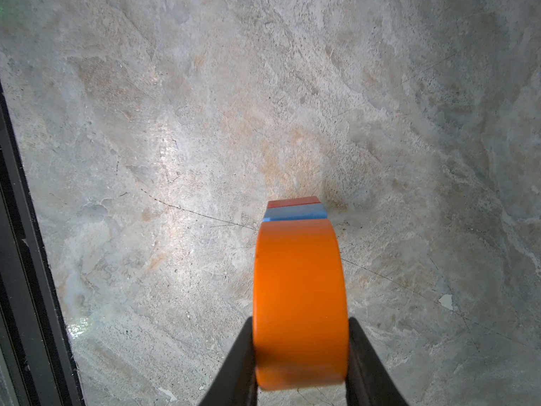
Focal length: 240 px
Need depth of the round-topped orange brick located at (x=300, y=277) from the camera.
Answer:
83 mm from the camera.
Which is the more faraway one, the spot at pixel (x=172, y=69) or the spot at pixel (x=472, y=316)?
Answer:
The spot at pixel (x=472, y=316) is further.
Judge whether the spot at pixel (x=367, y=237) lies more than 100 mm away from the camera.
Answer:
Yes
How distant is the spot at pixel (x=472, y=316) from the round-topped orange brick located at (x=300, y=277)?
Answer:
The distance is about 291 mm.
What's the range from the camera to the spot at pixel (x=263, y=141)?
Answer:
The camera is 222 mm from the spot at pixel (x=263, y=141).
Q: distance between the spot at pixel (x=367, y=237) and the spot at pixel (x=263, y=141)?
Answer:
It's about 137 mm.
Determine the distance from the spot at pixel (x=334, y=223) to the spot at pixel (x=172, y=69).
Answer:
About 196 mm.
dist the spot at pixel (x=251, y=9) to the spot at pixel (x=53, y=89)?
Answer:
Roughly 178 mm in a straight line.
